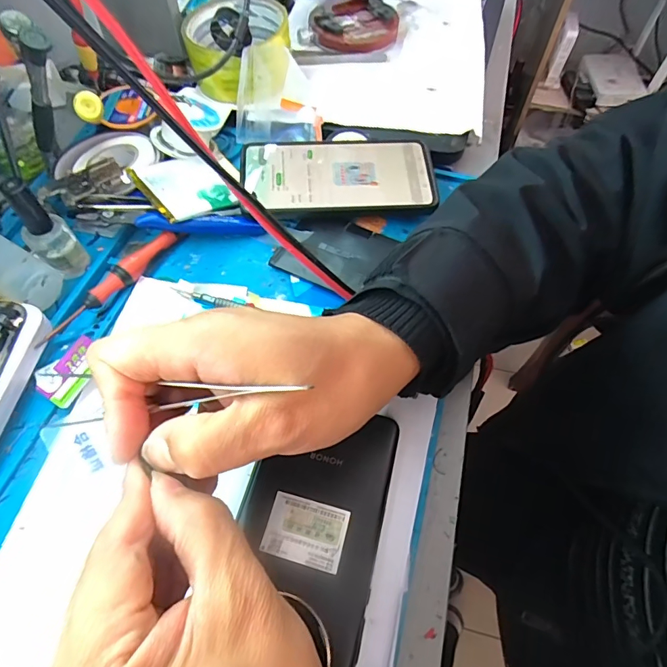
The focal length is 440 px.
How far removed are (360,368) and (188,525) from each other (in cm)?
8.5

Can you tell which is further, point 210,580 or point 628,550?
point 628,550

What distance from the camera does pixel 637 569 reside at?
298mm

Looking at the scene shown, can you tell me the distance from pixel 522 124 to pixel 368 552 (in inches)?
61.90

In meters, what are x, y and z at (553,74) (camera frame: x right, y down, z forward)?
(0.671, -0.790, 1.374)

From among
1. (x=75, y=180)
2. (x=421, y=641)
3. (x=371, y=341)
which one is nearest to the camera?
(x=371, y=341)

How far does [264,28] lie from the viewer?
0.403 meters

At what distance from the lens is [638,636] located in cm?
28.1

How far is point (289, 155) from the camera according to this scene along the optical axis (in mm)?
353

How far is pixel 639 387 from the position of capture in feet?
0.975

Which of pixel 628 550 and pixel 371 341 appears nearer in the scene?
pixel 371 341

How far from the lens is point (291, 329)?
17.3cm

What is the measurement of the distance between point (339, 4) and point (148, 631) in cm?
53.1

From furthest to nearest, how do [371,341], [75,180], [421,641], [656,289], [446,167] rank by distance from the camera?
[446,167] > [75,180] > [656,289] > [421,641] > [371,341]

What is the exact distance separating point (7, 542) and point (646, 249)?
39.5 cm

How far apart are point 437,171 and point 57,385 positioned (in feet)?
1.079

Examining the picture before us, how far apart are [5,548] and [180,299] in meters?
0.175

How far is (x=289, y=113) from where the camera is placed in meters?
0.376

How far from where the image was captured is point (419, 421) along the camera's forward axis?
26.0 centimetres

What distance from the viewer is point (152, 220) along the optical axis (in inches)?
12.31

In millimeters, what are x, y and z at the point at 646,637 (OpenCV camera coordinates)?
(197, 192, 275)

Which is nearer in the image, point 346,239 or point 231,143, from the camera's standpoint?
point 346,239

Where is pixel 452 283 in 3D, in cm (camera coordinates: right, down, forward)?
(5.6, -2.4, 21.1)
